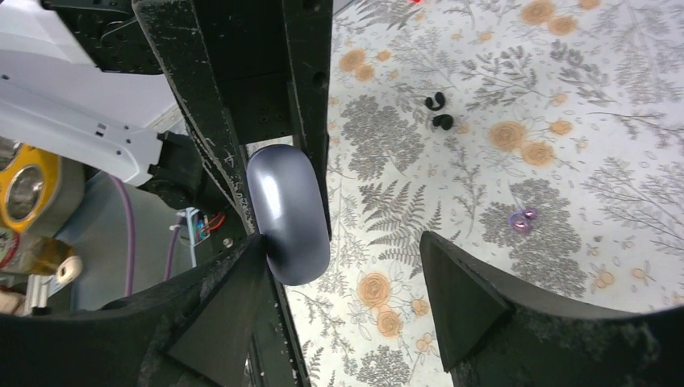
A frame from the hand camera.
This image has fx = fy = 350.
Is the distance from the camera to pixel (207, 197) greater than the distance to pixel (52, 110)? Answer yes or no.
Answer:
Yes
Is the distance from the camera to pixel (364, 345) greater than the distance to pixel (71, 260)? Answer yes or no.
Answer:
No
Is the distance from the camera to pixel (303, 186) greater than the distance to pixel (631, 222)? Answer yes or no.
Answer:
No
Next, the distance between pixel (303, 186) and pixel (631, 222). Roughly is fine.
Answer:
A straight line from pixel (303, 186) to pixel (631, 222) would be 0.34 m long.
